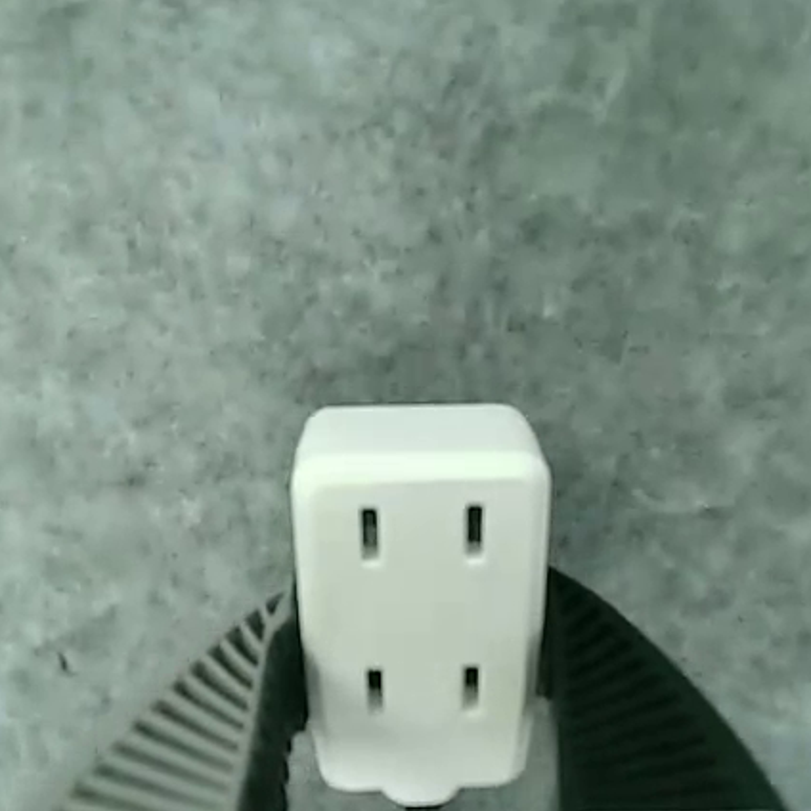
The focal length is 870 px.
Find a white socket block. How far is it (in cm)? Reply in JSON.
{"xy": [419, 500], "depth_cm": 9.2}
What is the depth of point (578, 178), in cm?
10.6
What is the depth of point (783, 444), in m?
0.113
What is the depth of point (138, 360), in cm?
10.8
